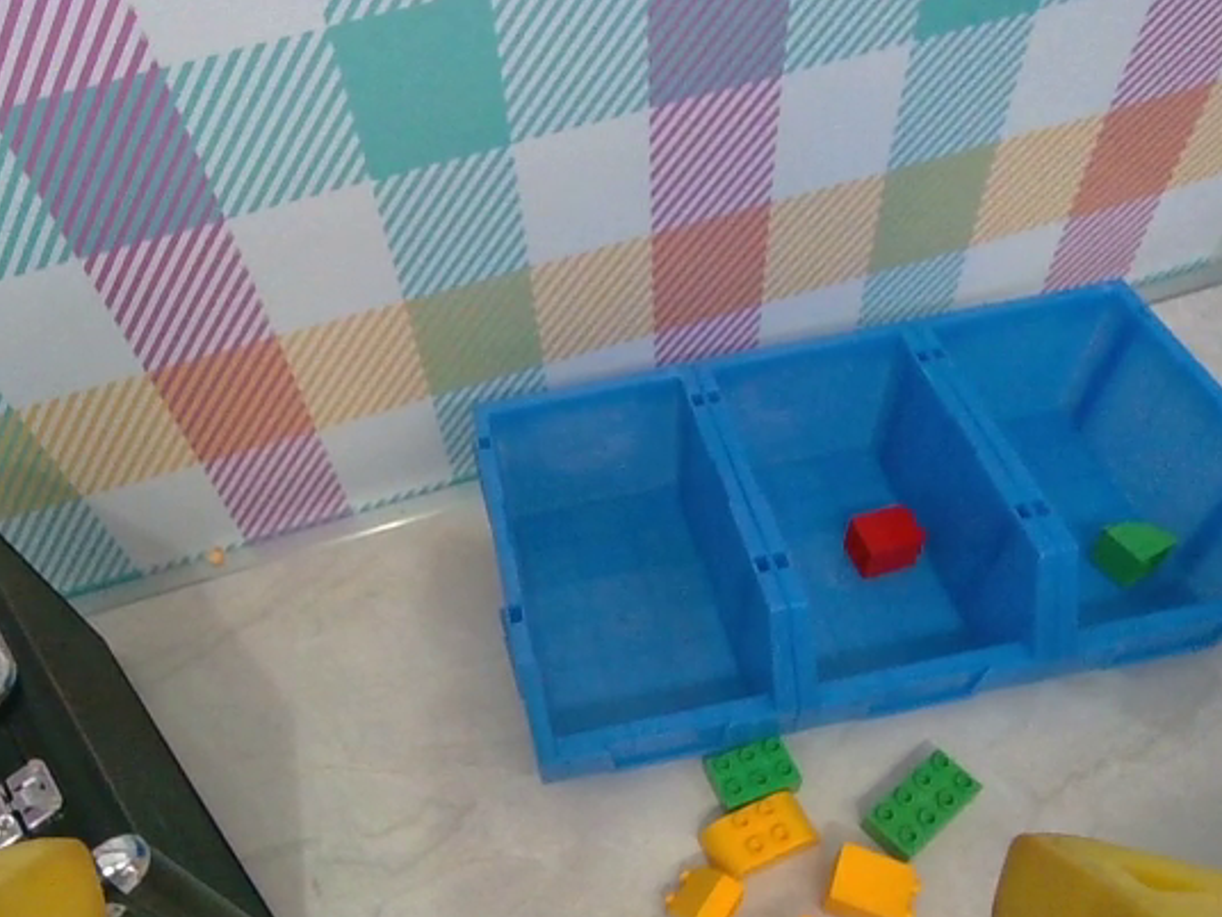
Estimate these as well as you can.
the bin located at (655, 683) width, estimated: 14.7 centimeters
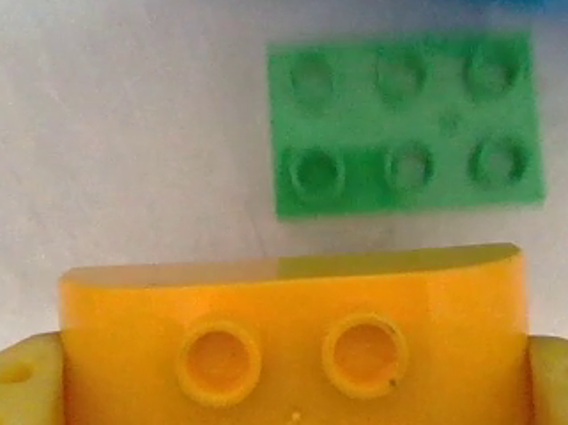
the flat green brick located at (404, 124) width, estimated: 3.2 centimeters
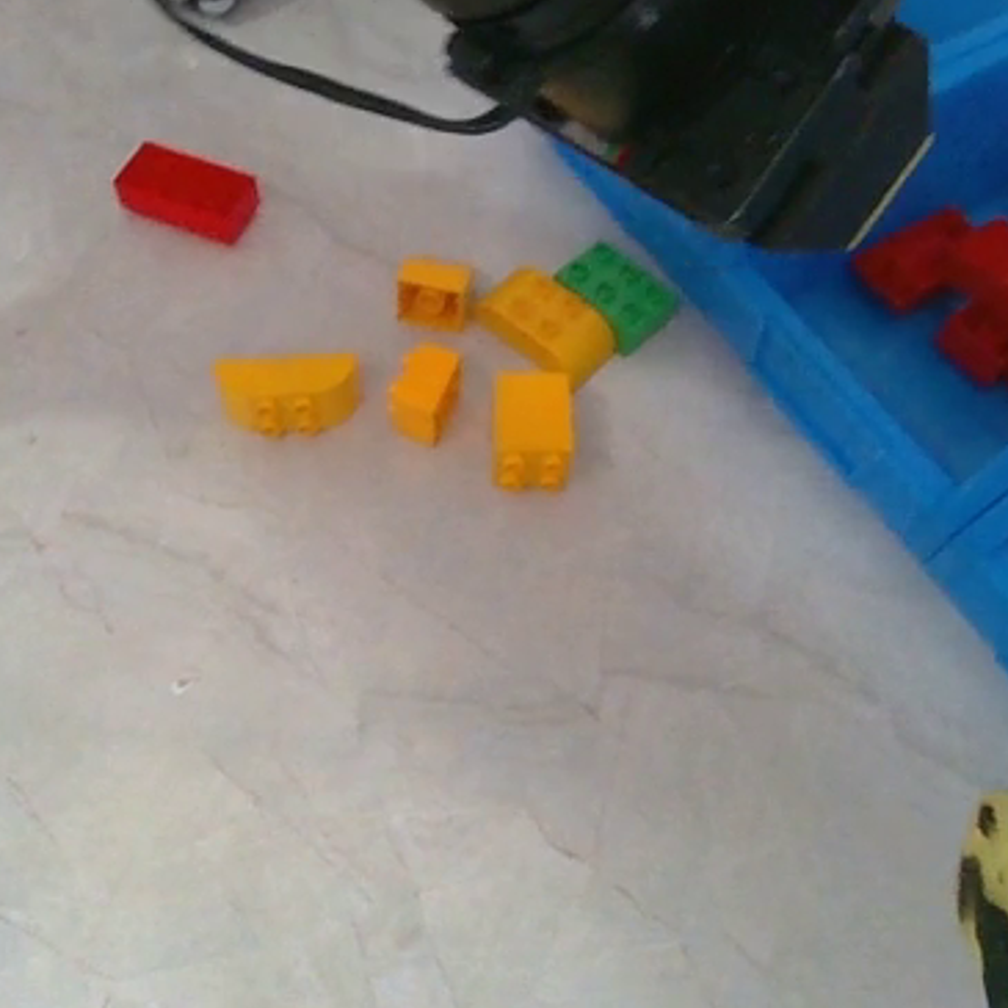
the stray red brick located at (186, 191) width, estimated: 3.5 centimeters
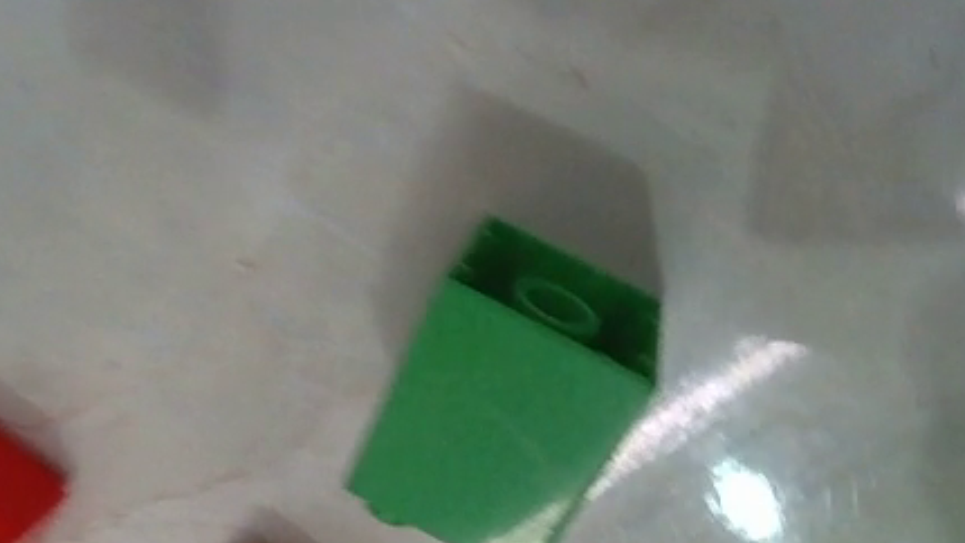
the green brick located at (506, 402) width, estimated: 3.1 centimeters
